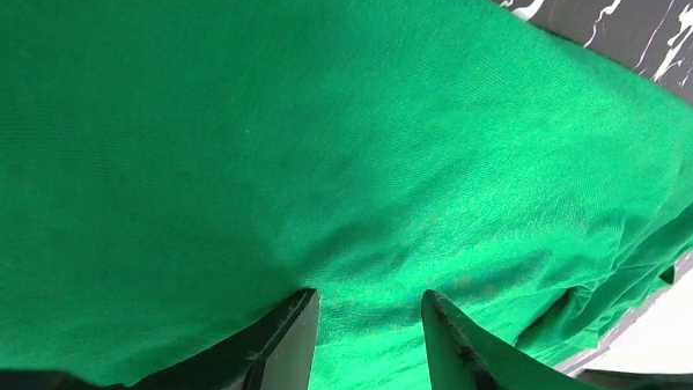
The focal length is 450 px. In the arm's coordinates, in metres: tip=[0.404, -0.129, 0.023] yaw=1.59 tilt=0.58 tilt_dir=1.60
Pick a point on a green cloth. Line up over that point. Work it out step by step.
Green cloth: at (235, 132)
Spot straight below the gripper: (355, 281)
Gap right in the picture ≈ -0.025 m
Gap up in the picture ≈ 0.068 m
Picture right, in the arm's axes = (cos(yaw), sin(yaw)) = (cos(1.59), sin(1.59)) = (-0.019, 1.000)
Picture up, in the arm's axes = (-sin(yaw), cos(yaw)) = (-1.000, -0.019)
Move = gap right * picture right + gap up * picture up = -0.025 * (-0.019, 1.000) + 0.068 * (-1.000, -0.019) = (-0.068, -0.026) m
New position = tip + move = (0.404, -0.129) + (-0.068, -0.026) = (0.336, -0.155) m
Distance to move = sqrt((-0.068)^2 + (-0.026)^2) = 0.073 m
Already lined up (within 0.02 m)? 0.073 >= 0.02, so no
